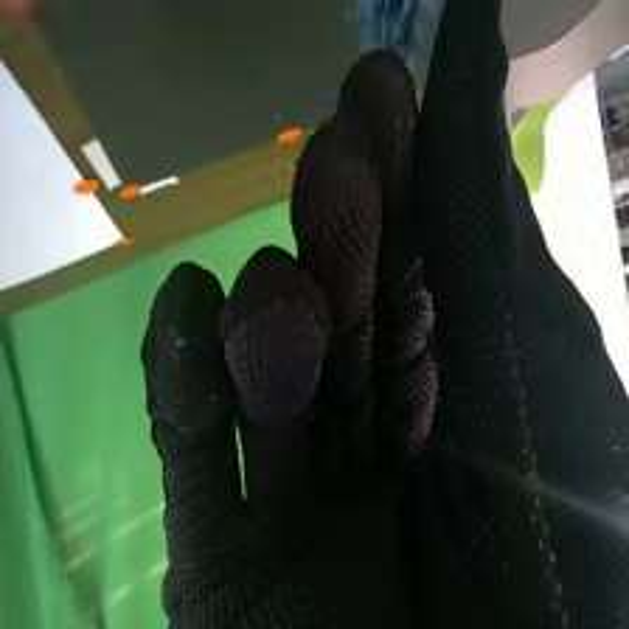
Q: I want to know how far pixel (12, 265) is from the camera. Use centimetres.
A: 22.0 centimetres
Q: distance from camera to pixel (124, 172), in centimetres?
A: 19.3 centimetres
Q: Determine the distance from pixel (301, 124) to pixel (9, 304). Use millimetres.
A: 261 millimetres
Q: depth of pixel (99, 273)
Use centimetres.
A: 29.7 centimetres
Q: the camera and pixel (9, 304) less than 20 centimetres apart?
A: no
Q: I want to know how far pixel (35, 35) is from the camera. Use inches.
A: 4.3 inches
